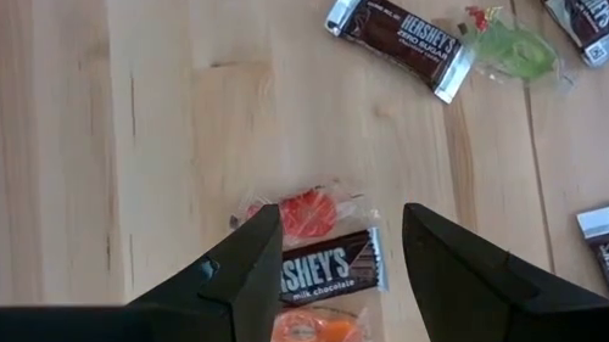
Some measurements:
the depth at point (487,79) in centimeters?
20.5 centimeters
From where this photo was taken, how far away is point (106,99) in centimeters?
21.9 centimeters
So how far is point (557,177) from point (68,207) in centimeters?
26.0 centimeters
